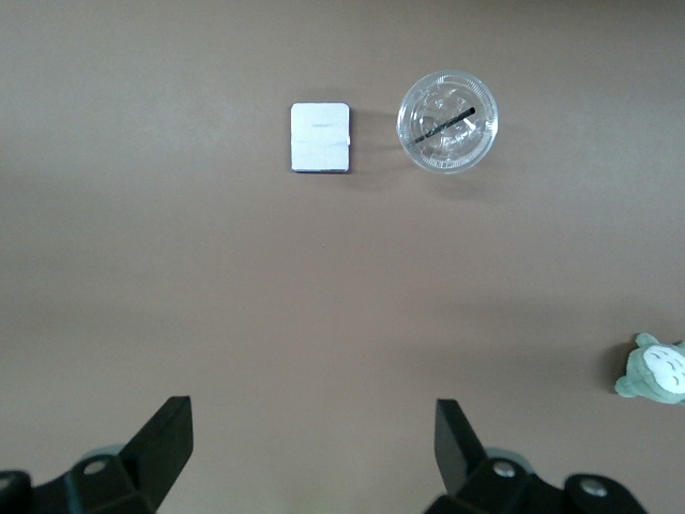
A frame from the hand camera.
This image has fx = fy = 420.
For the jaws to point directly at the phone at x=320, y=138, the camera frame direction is up.
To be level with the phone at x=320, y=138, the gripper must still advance three hundred ninety-five millimetres.
